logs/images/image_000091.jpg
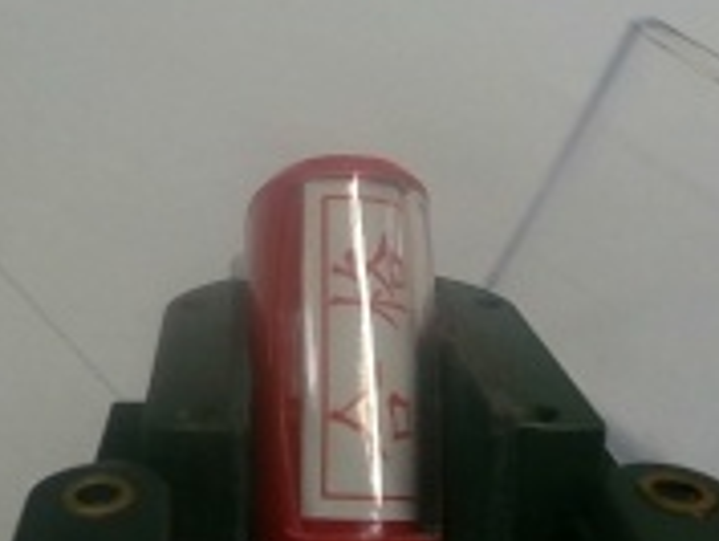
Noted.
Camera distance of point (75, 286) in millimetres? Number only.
236
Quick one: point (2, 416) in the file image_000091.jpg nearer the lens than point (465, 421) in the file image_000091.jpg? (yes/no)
no
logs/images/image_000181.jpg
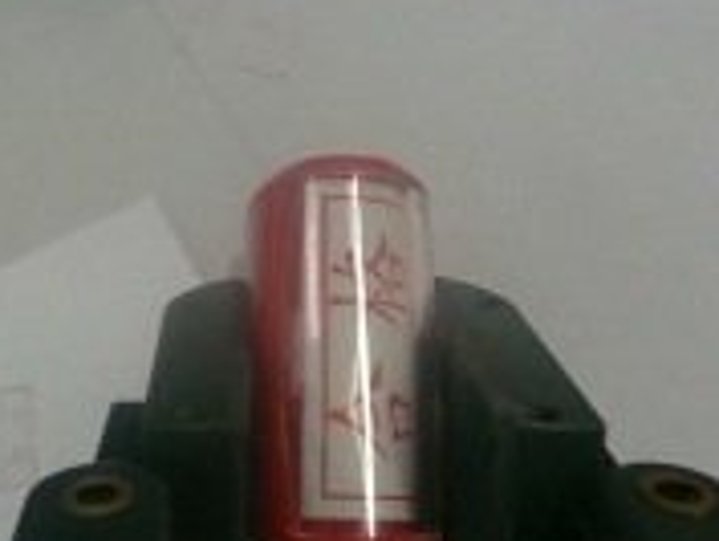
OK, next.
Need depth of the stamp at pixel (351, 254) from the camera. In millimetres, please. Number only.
96
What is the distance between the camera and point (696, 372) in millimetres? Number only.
244
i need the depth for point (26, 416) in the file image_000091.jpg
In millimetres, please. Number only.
214
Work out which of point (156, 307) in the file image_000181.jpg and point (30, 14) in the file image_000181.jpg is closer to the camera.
point (156, 307) in the file image_000181.jpg
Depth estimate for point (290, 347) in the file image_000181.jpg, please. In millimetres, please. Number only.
93
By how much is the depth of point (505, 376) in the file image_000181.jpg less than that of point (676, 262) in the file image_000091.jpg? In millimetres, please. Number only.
165
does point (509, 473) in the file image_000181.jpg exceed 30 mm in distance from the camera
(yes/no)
yes
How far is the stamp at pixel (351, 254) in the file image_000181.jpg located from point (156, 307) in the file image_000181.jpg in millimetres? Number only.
161
